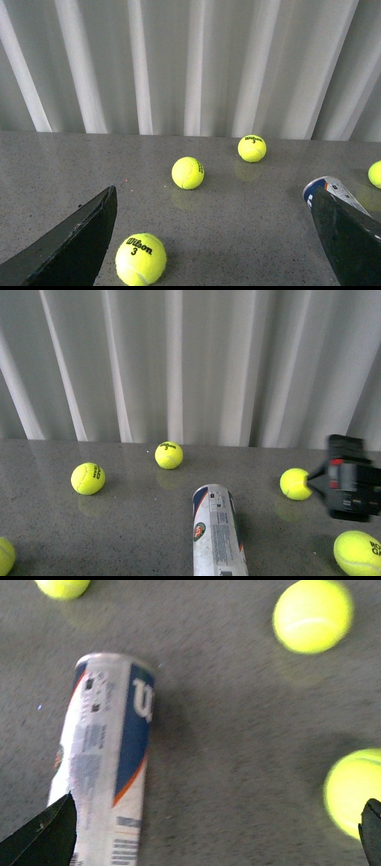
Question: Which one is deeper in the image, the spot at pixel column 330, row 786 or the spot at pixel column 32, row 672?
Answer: The spot at pixel column 32, row 672.

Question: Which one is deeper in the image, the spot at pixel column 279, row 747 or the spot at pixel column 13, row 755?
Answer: The spot at pixel column 13, row 755.

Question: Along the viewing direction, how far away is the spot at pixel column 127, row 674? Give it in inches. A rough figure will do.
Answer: 12 inches.

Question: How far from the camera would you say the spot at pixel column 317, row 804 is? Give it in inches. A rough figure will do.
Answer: 11 inches.

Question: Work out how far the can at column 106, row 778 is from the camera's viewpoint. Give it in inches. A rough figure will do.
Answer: 10 inches.

